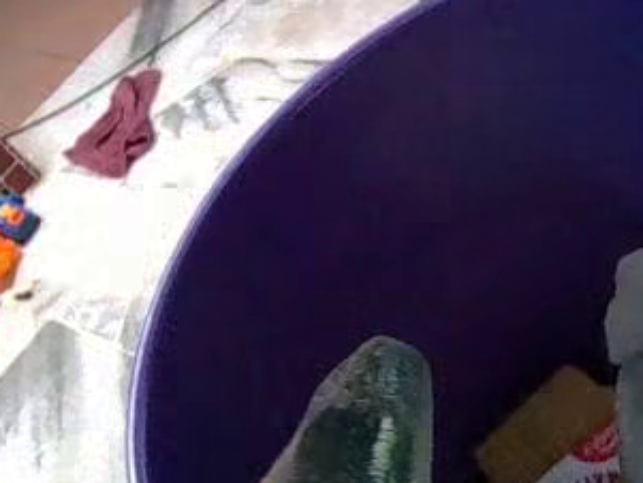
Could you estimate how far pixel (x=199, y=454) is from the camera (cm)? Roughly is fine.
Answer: 28 cm, roughly.
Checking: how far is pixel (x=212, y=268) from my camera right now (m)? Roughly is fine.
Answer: 0.31 m or so.
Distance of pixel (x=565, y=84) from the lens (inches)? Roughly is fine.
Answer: 13 in.
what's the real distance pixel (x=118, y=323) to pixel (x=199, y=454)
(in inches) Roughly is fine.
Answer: Roughly 41 in.
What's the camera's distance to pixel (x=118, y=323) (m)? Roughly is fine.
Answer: Around 1.28 m.
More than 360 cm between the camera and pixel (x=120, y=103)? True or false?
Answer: False.
